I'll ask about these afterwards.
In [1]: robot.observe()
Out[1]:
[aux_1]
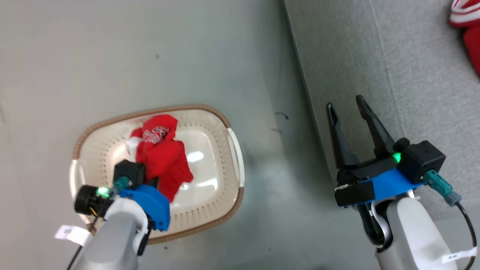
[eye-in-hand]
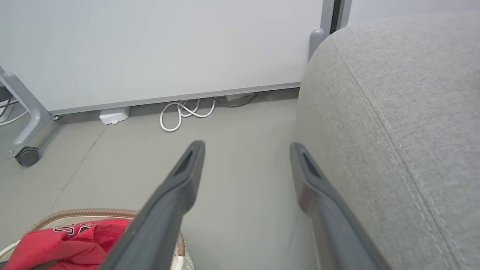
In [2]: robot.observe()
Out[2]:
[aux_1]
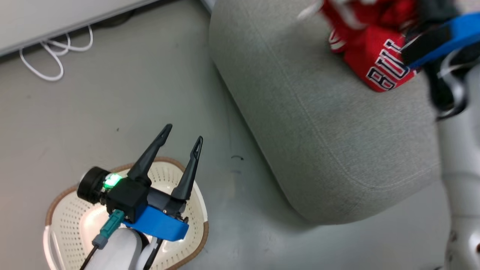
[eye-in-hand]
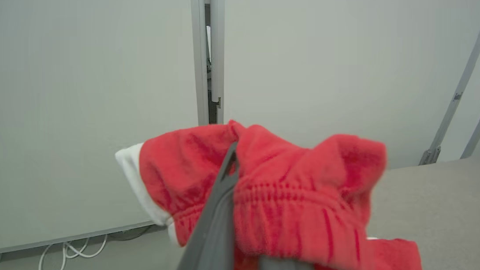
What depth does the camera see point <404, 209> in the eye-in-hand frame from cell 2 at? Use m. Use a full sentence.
The camera depth at point <404, 209> in the eye-in-hand frame from cell 2 is 0.413 meters.
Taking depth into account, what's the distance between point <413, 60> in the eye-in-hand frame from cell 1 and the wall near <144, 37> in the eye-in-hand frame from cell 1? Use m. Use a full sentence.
The direct distance between point <413, 60> in the eye-in-hand frame from cell 1 and the wall near <144, 37> in the eye-in-hand frame from cell 1 works out to 0.608 meters.
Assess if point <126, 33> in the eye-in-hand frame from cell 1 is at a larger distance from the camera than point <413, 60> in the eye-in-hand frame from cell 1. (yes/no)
Yes
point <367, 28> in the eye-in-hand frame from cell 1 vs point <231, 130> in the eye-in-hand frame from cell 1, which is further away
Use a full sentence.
Between point <367, 28> in the eye-in-hand frame from cell 1 and point <231, 130> in the eye-in-hand frame from cell 1, the object deeper in the scene is point <231, 130> in the eye-in-hand frame from cell 1.
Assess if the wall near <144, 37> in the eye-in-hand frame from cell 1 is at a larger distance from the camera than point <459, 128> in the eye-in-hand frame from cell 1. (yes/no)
Yes
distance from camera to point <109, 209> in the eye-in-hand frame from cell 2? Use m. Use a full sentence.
The distance between the lens and point <109, 209> in the eye-in-hand frame from cell 2 is 0.671 meters.
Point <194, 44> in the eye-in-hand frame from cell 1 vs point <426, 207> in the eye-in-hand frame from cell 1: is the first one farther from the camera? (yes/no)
Yes
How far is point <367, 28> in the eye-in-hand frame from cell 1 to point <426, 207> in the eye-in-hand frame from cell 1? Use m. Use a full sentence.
The distance separating point <367, 28> in the eye-in-hand frame from cell 1 and point <426, 207> in the eye-in-hand frame from cell 1 is roughly 0.260 meters.
